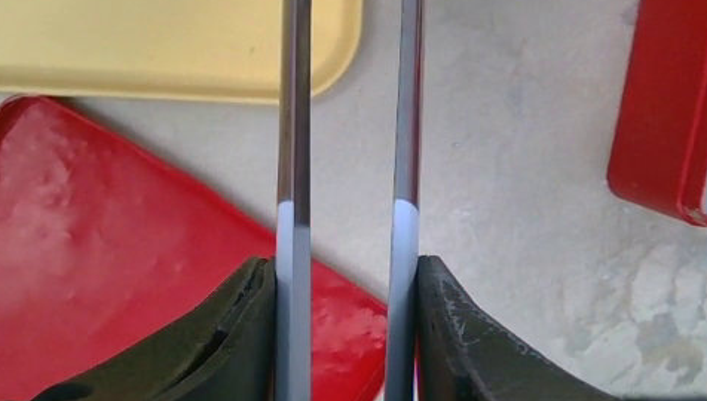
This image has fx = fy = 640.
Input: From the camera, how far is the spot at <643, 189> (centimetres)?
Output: 28.0
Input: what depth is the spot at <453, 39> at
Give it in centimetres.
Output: 28.4
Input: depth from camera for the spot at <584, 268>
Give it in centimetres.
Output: 31.8
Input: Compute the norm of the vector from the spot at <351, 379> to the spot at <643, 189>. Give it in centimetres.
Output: 16.0
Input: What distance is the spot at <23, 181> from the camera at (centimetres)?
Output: 26.7
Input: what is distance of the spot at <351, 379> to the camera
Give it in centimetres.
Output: 30.5
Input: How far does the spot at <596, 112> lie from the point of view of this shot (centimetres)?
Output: 30.2
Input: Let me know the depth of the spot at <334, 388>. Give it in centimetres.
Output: 30.5
